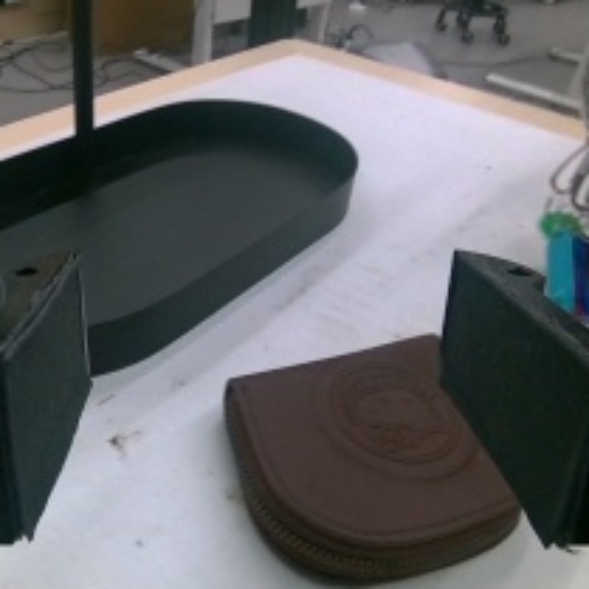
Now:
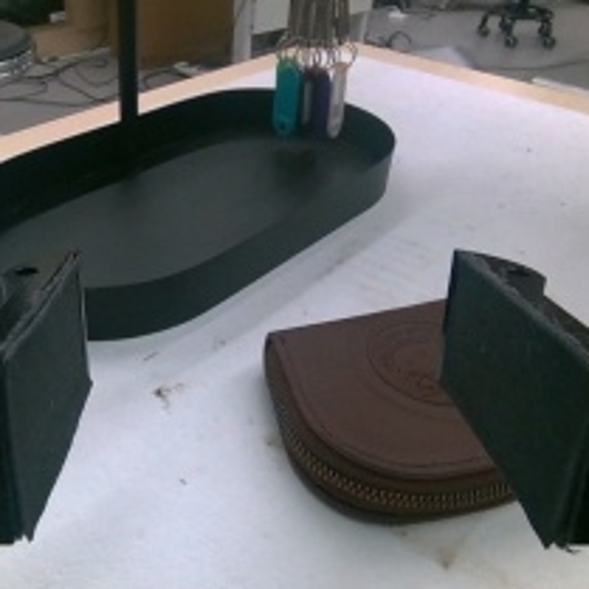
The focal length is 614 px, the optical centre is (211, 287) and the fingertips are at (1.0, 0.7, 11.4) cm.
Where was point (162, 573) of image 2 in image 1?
out of view
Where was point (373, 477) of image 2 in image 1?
[335, 544]
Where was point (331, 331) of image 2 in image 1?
[293, 375]
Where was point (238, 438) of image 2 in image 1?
[197, 492]
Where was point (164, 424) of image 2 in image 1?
[121, 477]
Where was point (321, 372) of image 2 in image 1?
[283, 423]
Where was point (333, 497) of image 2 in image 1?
[295, 560]
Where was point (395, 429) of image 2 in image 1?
[358, 491]
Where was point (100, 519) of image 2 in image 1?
out of view
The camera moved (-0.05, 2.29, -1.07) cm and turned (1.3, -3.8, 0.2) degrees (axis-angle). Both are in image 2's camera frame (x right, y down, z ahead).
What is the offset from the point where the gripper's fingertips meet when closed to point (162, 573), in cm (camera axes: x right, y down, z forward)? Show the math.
Same point in image 1: out of view, so can't triangulate
Estimated depth ≈ 19.0 cm
Right of the camera = (x - centre x) * depth / focal length = (162 - 211) * 19.0 / 614 = -1.5 cm
Down from the camera = (y - centre y) * depth / focal length = (573 - 287) * 19.0 / 614 = 8.9 cm
From the fingertips = (right, down, depth) - fingertips = (-1.5, 8.9, 19.0) - (1.0, 0.7, 11.4) = (-2.5, 8.2, 7.6) cm
Would closing now pinch that exact spot? no
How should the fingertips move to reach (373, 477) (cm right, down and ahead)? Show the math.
Same point in image 1: (335, 544)
Lens distortion: small
Without the rotation = (335, 544) rotated by (-1.3, 3.8, -0.2) degrees = (380, 564)
Parallax in y = 564 - 477 = 87 px
Pixels from centre = 564 - 287 = 277 px
Depth = (focal length * move down - pixels from centre * move ahead) / parallax = (614 * 2.29 - 277 * (-1.07)) / 87 = (1406.06 - (-296.39)) / 87 = 1702.45 / 87 = 19.6 cm
Right of the camera = (x - centre x) * depth / focal length = (373 - 211) * 19.6 / 614 = 5.2 cm
Down from the camera = (y - centre y) * depth / focal length = (477 - 287) * 19.6 / 614 = 6.1 cm
From the fingertips = (right, down, depth) - fingertips = (5.2, 6.1, 19.6) - (1.0, 0.7, 11.4) = (4.2, 5.4, 8.2) cm
Would closing now pinch that exact spot? no
